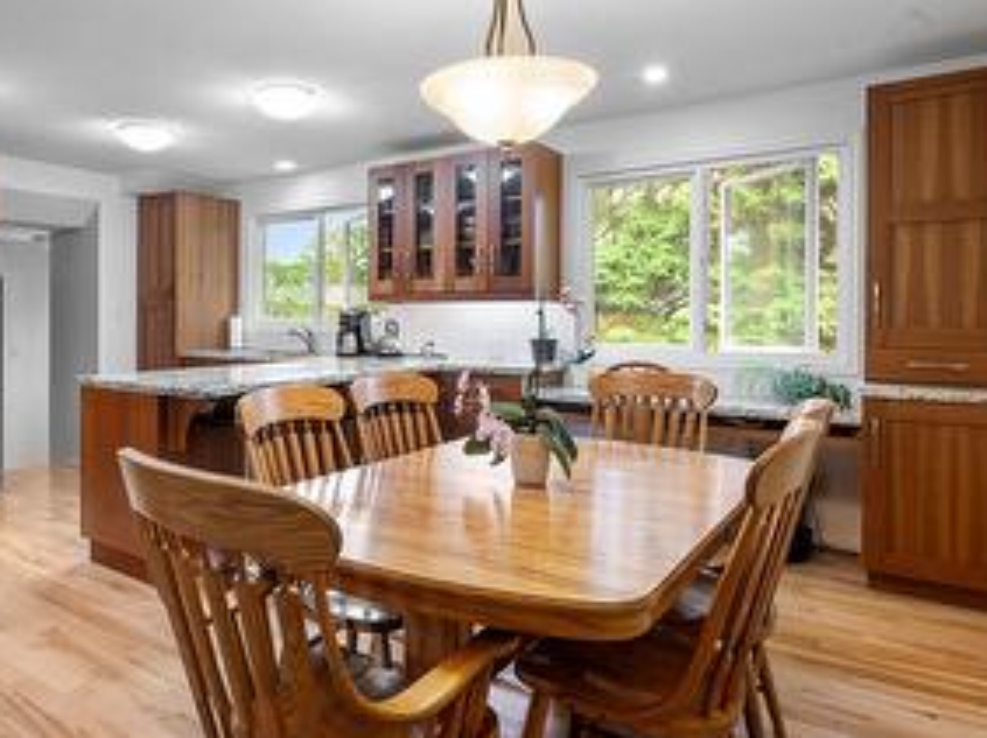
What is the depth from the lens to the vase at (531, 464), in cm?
204.5
